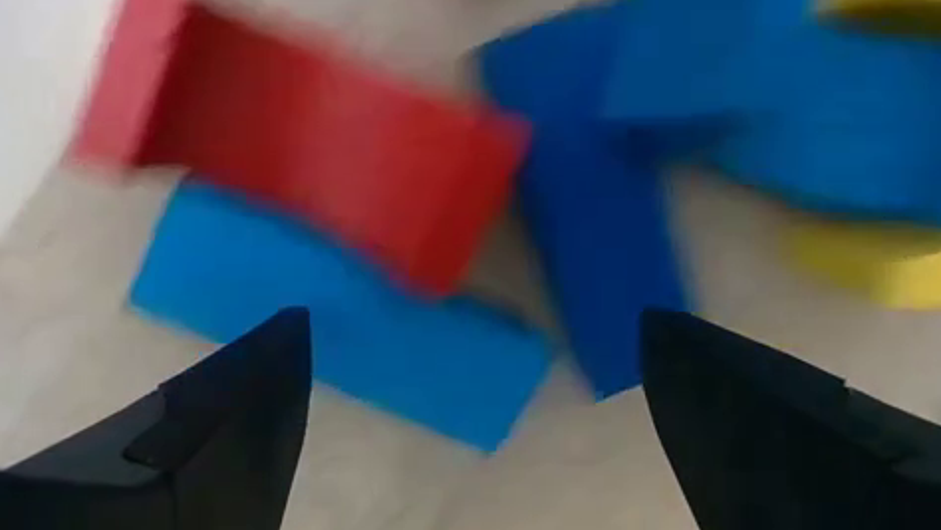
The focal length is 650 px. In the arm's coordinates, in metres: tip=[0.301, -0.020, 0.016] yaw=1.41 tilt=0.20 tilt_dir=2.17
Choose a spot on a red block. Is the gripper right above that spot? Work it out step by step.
Red block: pixel (316, 135)
Spot straight below the gripper: (462, 330)
Gap right in the picture ≈ -0.024 m
Gap up in the picture ≈ 0.036 m
Picture right, in the arm's axes = (cos(yaw), sin(yaw)) = (cos(1.41), sin(1.41)) = (0.160, 0.987)
Picture up, in the arm's axes = (-sin(yaw), cos(yaw)) = (-0.987, 0.160)
Move = gap right × picture right + gap up × picture up = -0.024 × (0.160, 0.987) + 0.036 × (-0.987, 0.160) = (-0.039, -0.018) m
Target = tip + move = (0.301, -0.020) + (-0.039, -0.018) = (0.262, -0.038) m
Length of the move = √((-0.039)² + (-0.018)²) = 0.043 m
Lined up (within 0.02 m)? 0.043 ≥ 0.02, so no
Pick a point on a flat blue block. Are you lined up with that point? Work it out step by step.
Flat blue block: pixel (346, 334)
Spot straight below the gripper: (462, 330)
Gap right in the picture ≈ -0.020 m
Gap up in the picture ≈ 0.001 m
Picture right, in the arm's axes = (cos(yaw), sin(yaw)) = (cos(1.41), sin(1.41)) = (0.160, 0.987)
Picture up, in the arm's axes = (-sin(yaw), cos(yaw)) = (-0.987, 0.160)
Move = gap right × picture right + gap up × picture up = -0.020 × (0.160, 0.987) + 0.001 × (-0.987, 0.160) = (-0.004, -0.020) m
Target = tip + move = (0.301, -0.020) + (-0.004, -0.020) = (0.297, -0.040) m
Length of the move = √((-0.004)² + (-0.020)²) = 0.02040 m
Lined up (within 0.02 m)? 0.02040 ≥ 0.02, so no
